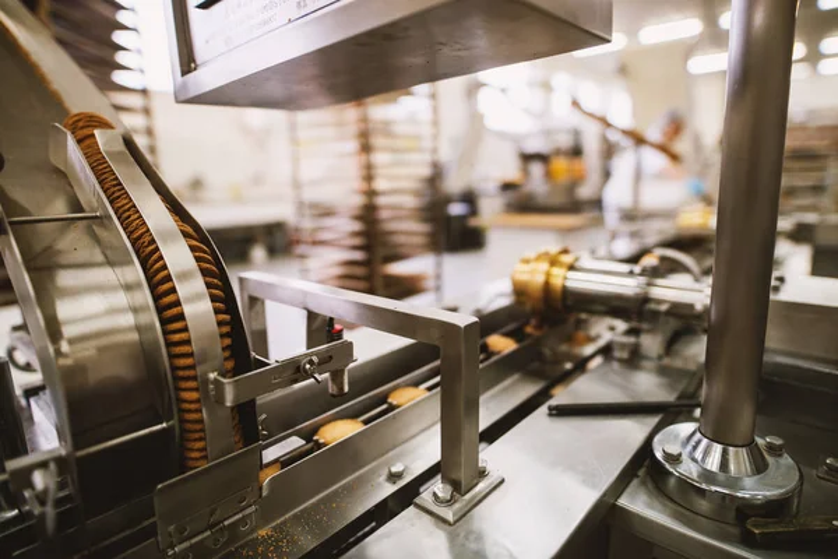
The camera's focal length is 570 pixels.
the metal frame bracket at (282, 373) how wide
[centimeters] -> 2.6 centimeters
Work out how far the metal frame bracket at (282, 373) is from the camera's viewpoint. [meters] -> 0.543 meters
